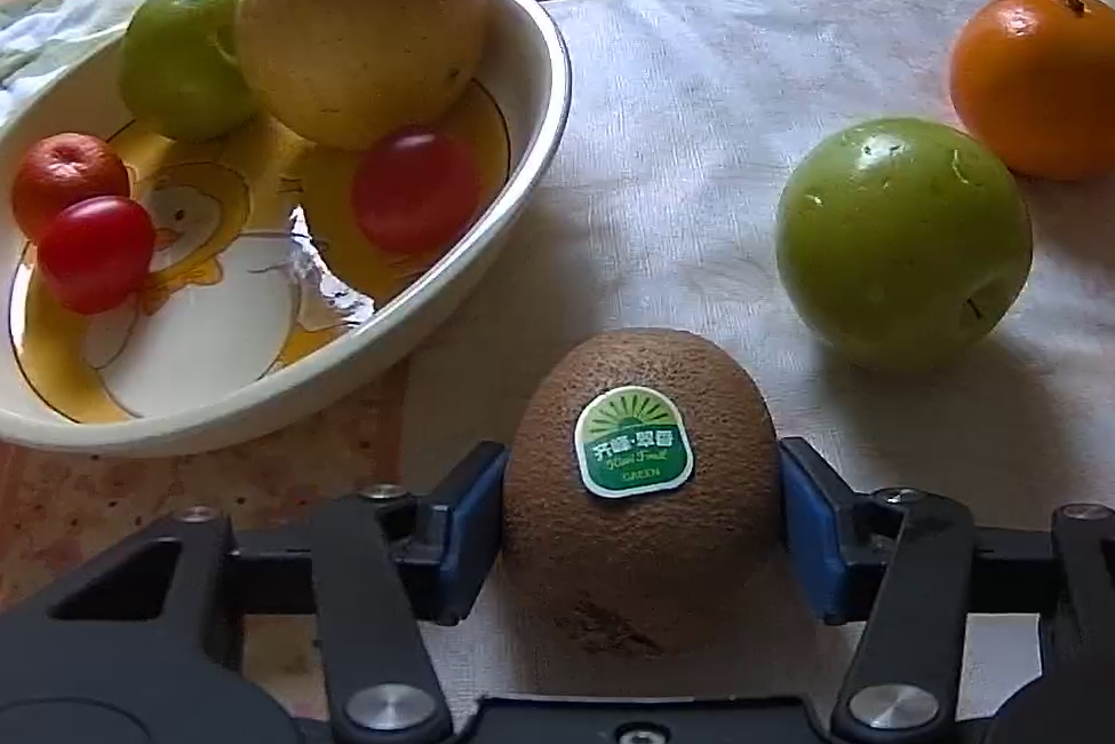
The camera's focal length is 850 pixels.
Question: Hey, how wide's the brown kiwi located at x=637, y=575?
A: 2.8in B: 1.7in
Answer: B

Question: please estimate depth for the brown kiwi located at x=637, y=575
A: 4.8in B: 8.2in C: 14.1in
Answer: A

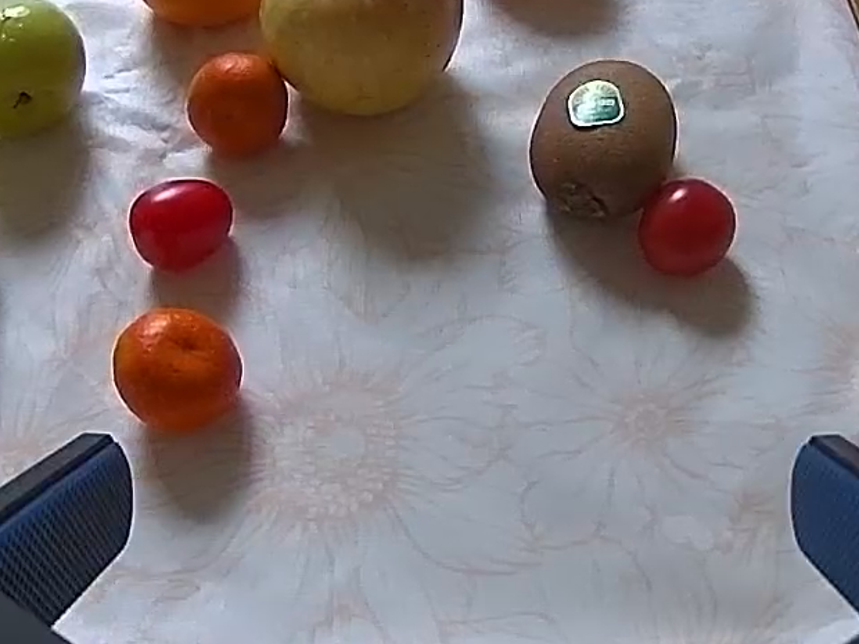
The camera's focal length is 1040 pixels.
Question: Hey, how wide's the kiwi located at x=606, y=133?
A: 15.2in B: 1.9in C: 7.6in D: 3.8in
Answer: B

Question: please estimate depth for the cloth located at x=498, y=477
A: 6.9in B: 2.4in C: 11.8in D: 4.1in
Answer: C

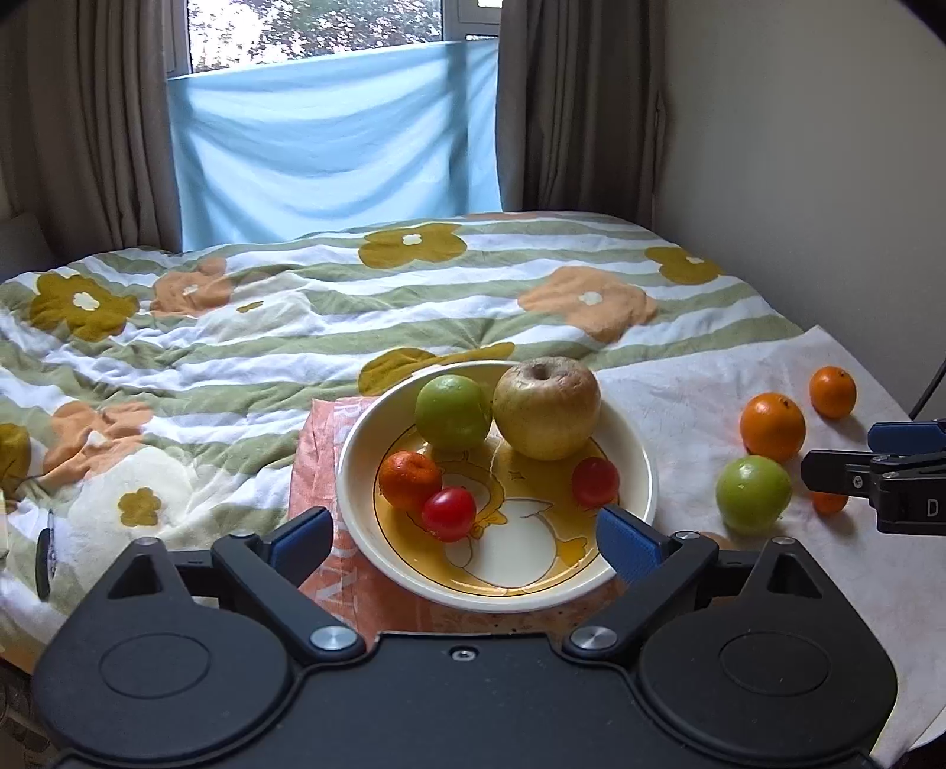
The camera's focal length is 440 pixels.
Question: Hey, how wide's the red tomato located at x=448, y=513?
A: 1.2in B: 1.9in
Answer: A

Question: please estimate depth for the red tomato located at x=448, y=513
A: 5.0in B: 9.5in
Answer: B

